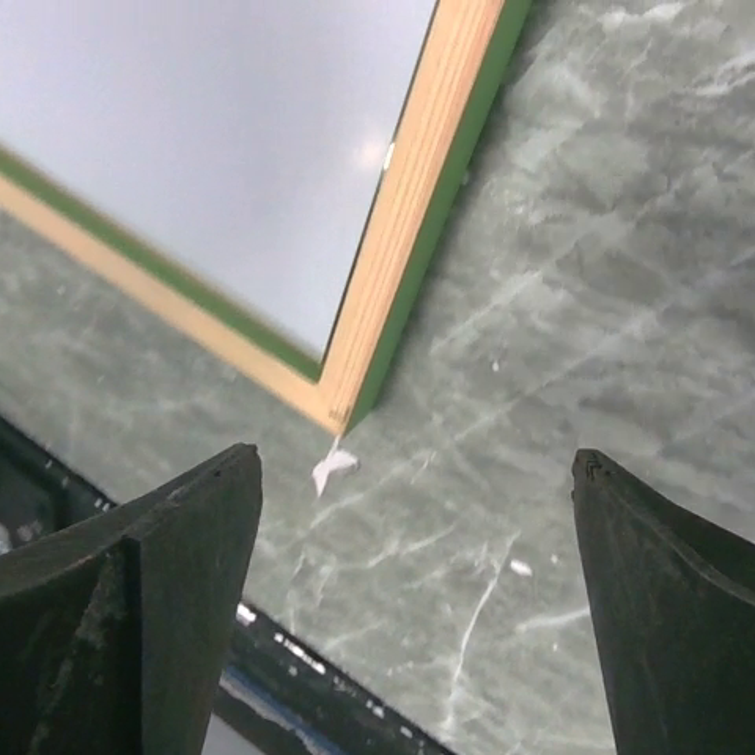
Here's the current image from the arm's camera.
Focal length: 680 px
the green strip located at (494, 63) distance from fingertips: 9.7 centimeters.
